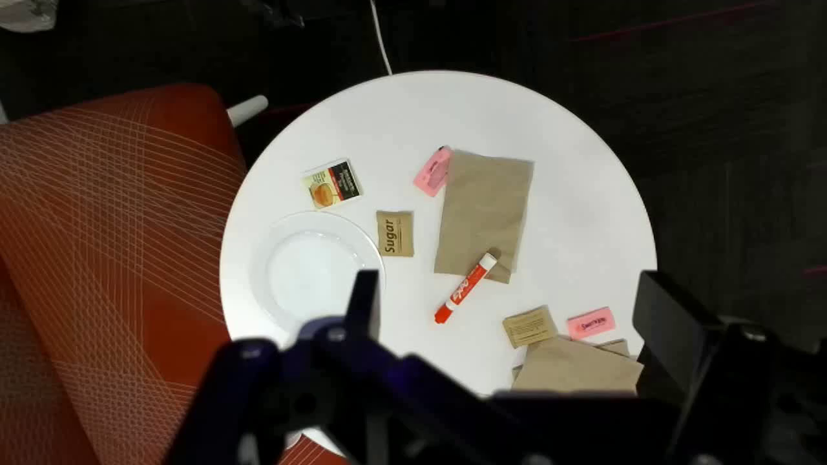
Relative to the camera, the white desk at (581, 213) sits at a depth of 0.624 m.
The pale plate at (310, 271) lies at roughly 0.647 m from the camera.
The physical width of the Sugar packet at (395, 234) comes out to 0.047 m.
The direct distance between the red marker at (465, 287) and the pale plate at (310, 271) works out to 0.212 m.
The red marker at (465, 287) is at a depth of 0.638 m.
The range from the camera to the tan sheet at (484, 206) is 0.621 m.
